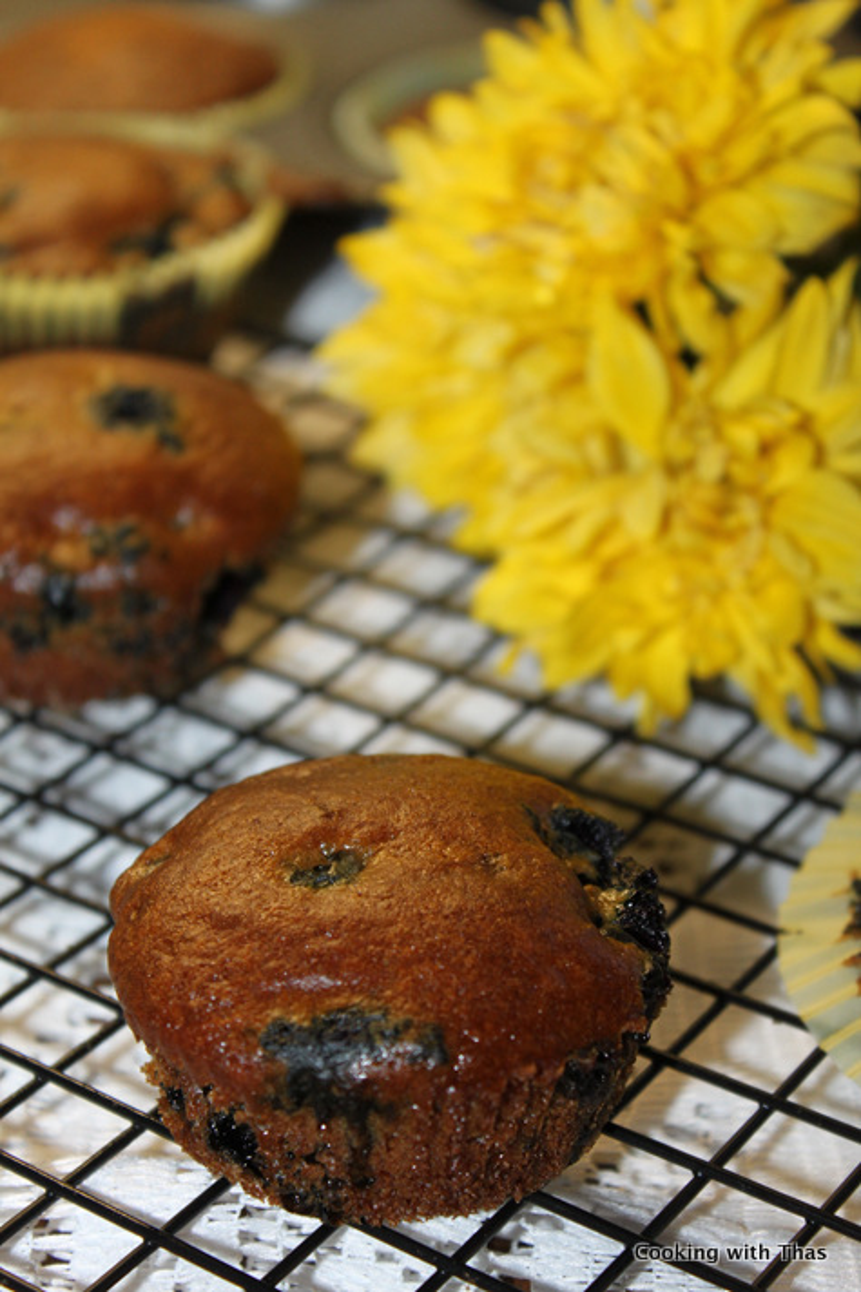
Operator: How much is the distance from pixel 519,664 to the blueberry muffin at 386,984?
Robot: 4.9in
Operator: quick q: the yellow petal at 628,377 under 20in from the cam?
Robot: Yes
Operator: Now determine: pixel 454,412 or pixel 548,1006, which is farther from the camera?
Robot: Pixel 454,412
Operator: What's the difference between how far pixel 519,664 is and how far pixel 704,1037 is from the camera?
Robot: 3.0in
